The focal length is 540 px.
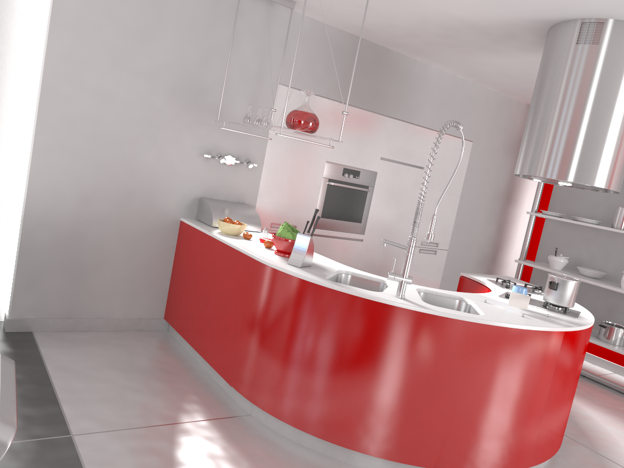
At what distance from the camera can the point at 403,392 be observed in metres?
2.63

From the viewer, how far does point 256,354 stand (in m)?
3.00

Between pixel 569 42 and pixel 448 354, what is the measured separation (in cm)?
204

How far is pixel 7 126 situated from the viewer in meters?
3.49

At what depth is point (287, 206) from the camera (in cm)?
455

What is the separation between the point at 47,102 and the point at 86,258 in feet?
3.45

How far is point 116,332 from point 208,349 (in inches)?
34.3

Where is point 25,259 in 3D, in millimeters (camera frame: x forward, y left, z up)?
(3521, 1864, -169)

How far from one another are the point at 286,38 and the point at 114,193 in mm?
1772

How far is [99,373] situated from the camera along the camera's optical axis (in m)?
3.21

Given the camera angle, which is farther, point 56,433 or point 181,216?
point 181,216

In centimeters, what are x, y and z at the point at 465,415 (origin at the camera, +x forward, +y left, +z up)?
(266, -75, -89)

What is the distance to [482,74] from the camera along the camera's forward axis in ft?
16.6

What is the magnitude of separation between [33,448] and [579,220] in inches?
189

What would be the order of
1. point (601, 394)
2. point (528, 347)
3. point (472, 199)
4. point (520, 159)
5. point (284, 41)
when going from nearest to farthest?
point (528, 347), point (520, 159), point (284, 41), point (601, 394), point (472, 199)

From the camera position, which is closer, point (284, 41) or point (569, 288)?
point (569, 288)

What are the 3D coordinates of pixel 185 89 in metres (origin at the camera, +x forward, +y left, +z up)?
(3.87, 0.90, 1.04)

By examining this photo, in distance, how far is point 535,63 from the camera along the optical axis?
4.32 metres

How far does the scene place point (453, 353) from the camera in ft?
8.54

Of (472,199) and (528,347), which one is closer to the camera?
(528,347)

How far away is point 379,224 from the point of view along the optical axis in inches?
204

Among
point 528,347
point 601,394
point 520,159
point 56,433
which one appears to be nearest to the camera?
point 56,433

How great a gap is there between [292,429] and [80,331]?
181 cm
